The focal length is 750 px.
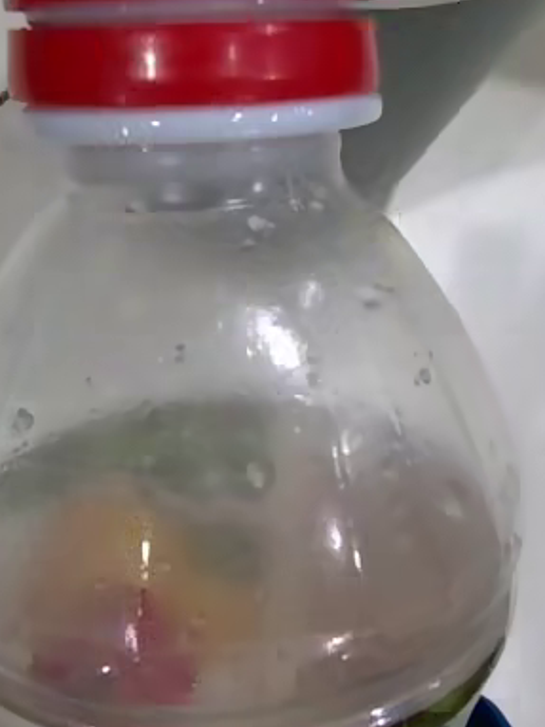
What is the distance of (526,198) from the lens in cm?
42.2

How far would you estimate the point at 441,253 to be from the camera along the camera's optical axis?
0.411 meters

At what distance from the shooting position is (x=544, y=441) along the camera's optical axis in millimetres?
393

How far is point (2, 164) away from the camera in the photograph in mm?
399

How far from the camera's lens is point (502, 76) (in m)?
0.437

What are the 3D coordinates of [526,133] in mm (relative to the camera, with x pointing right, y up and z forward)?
(139, 124, 431)

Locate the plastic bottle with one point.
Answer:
[219, 513]

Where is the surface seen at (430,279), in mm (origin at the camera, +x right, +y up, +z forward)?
(83, 43, 407)

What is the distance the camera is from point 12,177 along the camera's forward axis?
1.306ft

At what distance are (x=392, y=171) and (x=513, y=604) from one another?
0.237 m

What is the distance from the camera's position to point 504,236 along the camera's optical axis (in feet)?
1.366

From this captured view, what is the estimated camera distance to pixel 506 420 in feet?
1.293
